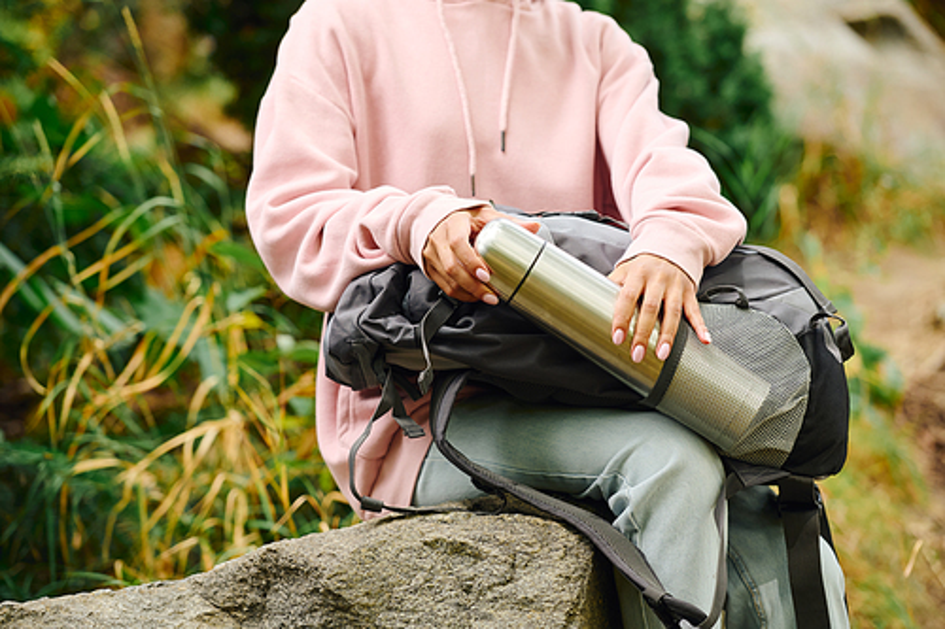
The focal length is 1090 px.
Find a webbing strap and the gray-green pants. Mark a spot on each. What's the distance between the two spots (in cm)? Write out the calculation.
Webbing strap: at (566, 512), depth ~ 96.6 cm
Gray-green pants: at (637, 497), depth ~ 93.3 cm
Gap in the image plane ~ 6.2 cm
Depth gap = 96.6 - 93.3 = 3.3 cm
Distance = sqrt(gap in the image plane**2 + depth gap**2) = sqrt(6.2**2 + 3.3**2) = 7.0 cm
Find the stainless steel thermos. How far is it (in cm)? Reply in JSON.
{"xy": [588, 329], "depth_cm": 94.2}
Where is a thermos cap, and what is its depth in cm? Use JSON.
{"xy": [507, 254], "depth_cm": 93.4}
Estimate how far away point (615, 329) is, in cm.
93.5
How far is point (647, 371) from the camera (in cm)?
94.8
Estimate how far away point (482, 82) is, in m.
1.176
